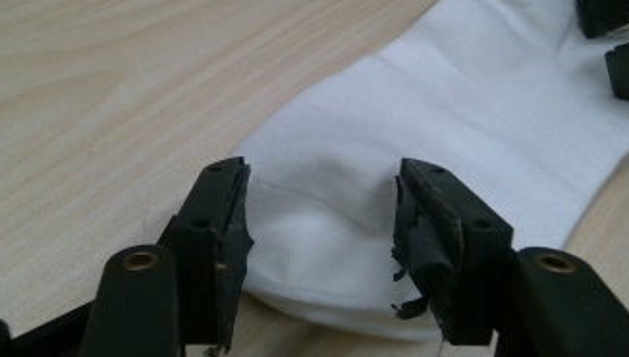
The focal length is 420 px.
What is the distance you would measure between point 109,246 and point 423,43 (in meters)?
0.122

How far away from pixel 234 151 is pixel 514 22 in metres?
0.122

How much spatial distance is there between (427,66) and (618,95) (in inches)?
2.78

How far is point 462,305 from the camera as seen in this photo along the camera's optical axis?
2.85 inches

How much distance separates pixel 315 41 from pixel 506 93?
0.227ft

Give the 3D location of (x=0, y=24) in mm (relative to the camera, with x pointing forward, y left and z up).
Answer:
(135, 108, 53)

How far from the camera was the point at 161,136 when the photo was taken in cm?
12.5

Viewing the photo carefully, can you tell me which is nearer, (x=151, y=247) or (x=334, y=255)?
(x=151, y=247)

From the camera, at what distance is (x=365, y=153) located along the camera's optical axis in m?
0.108

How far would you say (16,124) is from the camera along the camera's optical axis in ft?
0.388

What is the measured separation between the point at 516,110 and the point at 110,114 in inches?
5.12

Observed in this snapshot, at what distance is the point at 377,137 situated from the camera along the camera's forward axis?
11.7 centimetres

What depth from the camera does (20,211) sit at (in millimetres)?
106

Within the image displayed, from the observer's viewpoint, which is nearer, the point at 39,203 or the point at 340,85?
the point at 39,203

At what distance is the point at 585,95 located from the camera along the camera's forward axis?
154 mm

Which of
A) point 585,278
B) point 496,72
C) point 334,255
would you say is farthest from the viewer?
point 496,72

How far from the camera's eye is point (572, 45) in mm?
170

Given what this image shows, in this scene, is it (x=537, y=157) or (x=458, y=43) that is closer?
(x=537, y=157)

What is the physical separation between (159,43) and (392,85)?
8.1 cm

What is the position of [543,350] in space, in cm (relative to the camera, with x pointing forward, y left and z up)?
(5.7, -3.0, -2.2)

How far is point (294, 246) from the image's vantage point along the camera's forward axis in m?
0.095

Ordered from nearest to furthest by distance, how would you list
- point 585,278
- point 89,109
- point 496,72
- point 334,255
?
point 585,278
point 334,255
point 89,109
point 496,72

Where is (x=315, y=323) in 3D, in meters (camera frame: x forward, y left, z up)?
(0.096, 0.000, -0.033)
